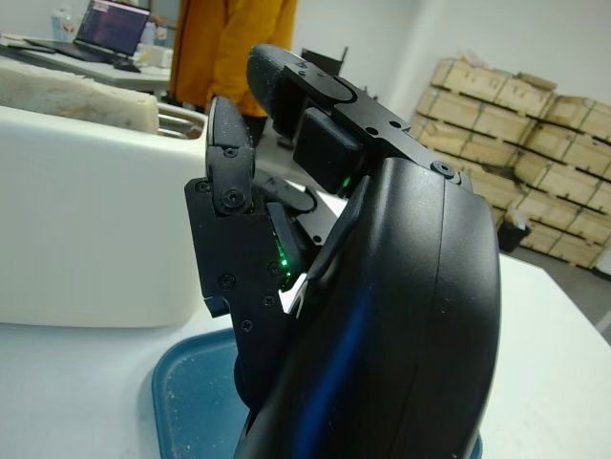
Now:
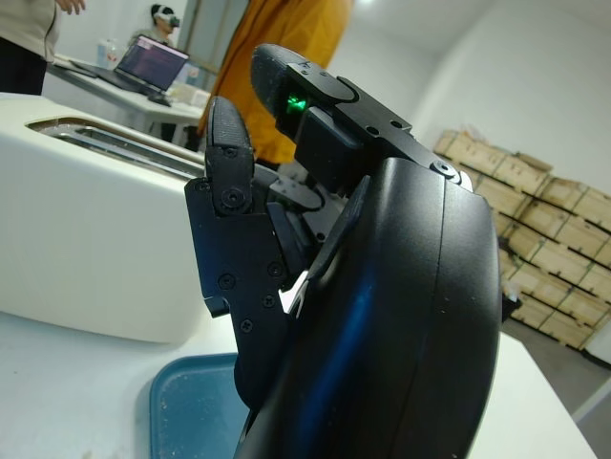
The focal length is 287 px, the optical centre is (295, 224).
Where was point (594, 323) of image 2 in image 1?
[603, 241]
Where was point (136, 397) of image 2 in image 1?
[139, 390]
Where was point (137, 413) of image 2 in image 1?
[142, 408]
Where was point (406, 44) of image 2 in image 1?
out of view
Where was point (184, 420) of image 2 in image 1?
[196, 407]
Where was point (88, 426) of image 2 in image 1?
[86, 431]
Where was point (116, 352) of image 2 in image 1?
[109, 344]
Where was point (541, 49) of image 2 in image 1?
out of view
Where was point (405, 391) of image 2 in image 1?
on the gripper
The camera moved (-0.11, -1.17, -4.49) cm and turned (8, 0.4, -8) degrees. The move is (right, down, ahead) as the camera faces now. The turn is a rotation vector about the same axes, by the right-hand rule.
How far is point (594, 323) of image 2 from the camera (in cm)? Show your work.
In image 1: (603, 241)
Lens distortion: too large to triangulate
Depth ≈ 234.3 cm
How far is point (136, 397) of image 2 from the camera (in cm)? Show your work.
In image 1: (139, 390)
Lens distortion: small
Without the rotation = (139, 390) rotated by (-8, -0.4, 8) degrees = (95, 422)
Parallax in x = 95 - 136 = -41 px
Pixels from centre = 95 - 295 = -200 px
Depth = (focal length × move right - pixels from centre × move ahead) / parallax = (287 × (-0.11) - (-200) × (-4.49)) / (-41) = (-31.57 - 898) / (-41) = -929.57 / (-41) = 22.7 cm
